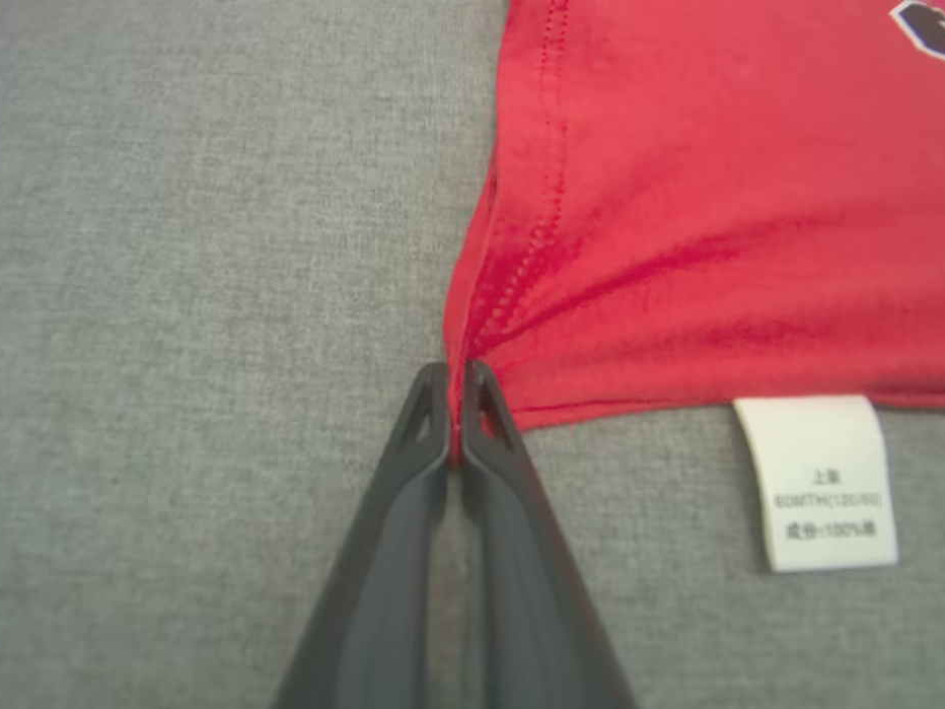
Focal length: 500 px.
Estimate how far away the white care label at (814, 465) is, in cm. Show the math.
Actual size ≈ 3.3 cm
Edges: (805, 397), (828, 570)
Size in pixels = √((828 − 805)² + (570 − 397)²) = 175 px
Distance = focal length × actual size / size in pixels = 500 × 3.3 / 175 = 9.4 cm
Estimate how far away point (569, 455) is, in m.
0.095
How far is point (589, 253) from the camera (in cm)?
11.3
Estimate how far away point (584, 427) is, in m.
0.098
